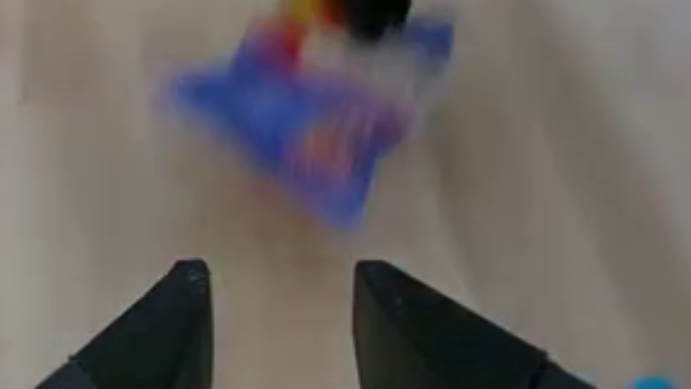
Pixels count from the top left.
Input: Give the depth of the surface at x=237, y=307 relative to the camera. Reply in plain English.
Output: In camera coordinates, the surface at x=237, y=307 has a depth of 23.1 centimeters.
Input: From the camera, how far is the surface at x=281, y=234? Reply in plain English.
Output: Seen from the camera, the surface at x=281, y=234 lies at a depth of 24.6 centimeters.
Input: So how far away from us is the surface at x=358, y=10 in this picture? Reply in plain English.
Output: From the viewpoint of this photo, the surface at x=358, y=10 is 23.1 centimeters away.
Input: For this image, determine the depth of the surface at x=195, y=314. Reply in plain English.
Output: In this image, the depth of the surface at x=195, y=314 is roughly 8.6 centimeters.
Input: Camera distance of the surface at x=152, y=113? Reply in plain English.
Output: From the viewpoint of this photo, the surface at x=152, y=113 is 26.0 centimeters away.
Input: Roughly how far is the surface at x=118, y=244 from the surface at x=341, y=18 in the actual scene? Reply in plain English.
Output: The distance of the surface at x=118, y=244 from the surface at x=341, y=18 is about 9.6 centimeters.
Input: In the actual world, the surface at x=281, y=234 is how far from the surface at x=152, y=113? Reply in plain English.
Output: The Euclidean distance from the surface at x=281, y=234 to the surface at x=152, y=113 measures 6.2 centimeters.
